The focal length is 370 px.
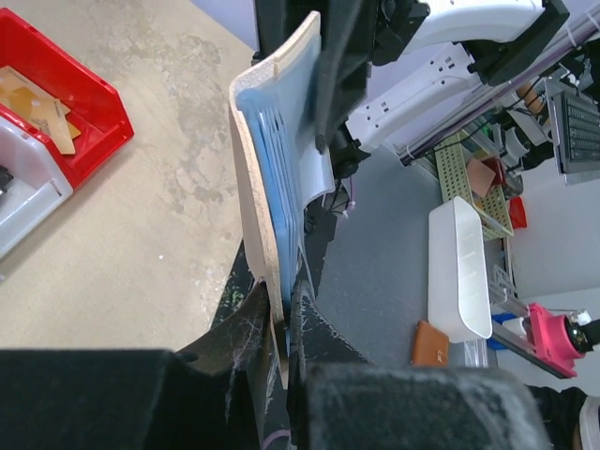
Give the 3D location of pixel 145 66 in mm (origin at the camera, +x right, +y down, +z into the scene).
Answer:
(-261, -266, 594)

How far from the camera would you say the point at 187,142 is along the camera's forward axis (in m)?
0.581

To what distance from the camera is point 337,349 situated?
0.274 feet

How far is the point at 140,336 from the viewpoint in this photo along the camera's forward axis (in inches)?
16.83

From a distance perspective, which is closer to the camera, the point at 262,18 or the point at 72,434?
the point at 72,434

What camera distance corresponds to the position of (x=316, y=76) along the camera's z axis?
17.9 cm

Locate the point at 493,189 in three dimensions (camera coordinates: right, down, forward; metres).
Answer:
(0.536, -0.109, 1.029)

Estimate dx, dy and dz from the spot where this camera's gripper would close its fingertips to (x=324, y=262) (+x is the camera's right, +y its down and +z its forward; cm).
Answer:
(4.4, 3.5, 49.8)

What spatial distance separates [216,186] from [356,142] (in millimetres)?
234

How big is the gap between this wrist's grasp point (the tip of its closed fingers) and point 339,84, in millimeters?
124

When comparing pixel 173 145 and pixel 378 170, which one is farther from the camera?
pixel 378 170

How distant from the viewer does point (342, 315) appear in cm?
61.9

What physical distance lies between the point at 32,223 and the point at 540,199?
10.689 feet

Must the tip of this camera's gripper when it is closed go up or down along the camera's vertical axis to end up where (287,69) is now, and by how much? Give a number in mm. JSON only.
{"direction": "up", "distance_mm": 89}

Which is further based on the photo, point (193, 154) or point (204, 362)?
point (193, 154)

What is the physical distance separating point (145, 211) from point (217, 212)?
10.8cm

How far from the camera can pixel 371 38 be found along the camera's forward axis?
22.9cm

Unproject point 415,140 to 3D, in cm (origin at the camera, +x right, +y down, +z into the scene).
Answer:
(28.5, -22.5, 93.2)

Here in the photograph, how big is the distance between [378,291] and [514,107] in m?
0.520

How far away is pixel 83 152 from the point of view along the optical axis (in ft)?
1.413

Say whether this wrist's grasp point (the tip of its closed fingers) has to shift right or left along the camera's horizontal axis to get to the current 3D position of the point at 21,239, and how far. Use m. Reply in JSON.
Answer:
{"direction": "left", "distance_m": 0.286}

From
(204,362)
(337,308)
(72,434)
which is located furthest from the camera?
(337,308)

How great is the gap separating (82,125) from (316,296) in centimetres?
42.1

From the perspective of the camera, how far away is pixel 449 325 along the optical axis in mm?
704

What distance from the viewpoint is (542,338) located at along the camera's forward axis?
913 millimetres

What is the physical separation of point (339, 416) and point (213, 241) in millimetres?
526

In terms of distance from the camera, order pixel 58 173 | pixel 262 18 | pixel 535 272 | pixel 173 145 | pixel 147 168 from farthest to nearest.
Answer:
1. pixel 535 272
2. pixel 173 145
3. pixel 147 168
4. pixel 58 173
5. pixel 262 18
